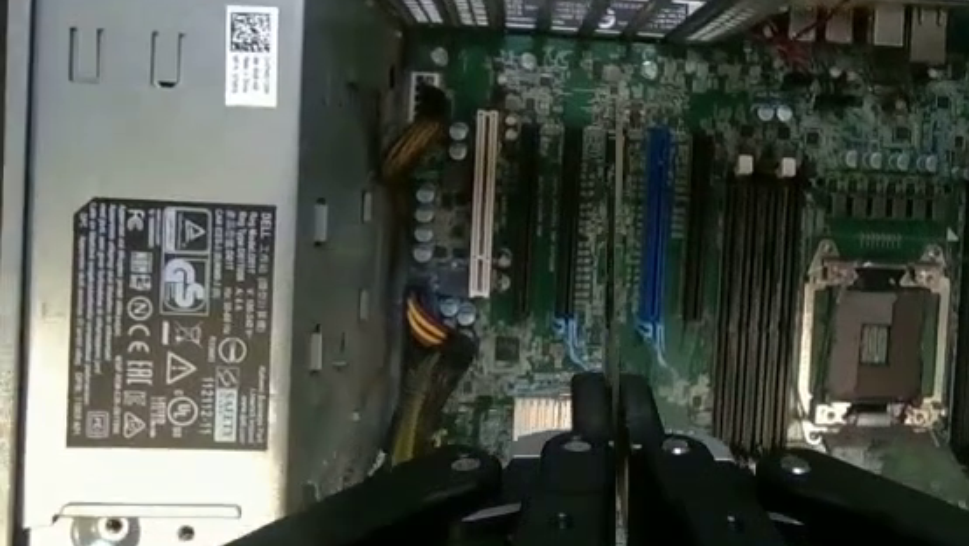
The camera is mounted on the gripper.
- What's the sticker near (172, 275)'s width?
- Roughly 2.0 inches
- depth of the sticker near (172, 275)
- Roughly 6.9 inches
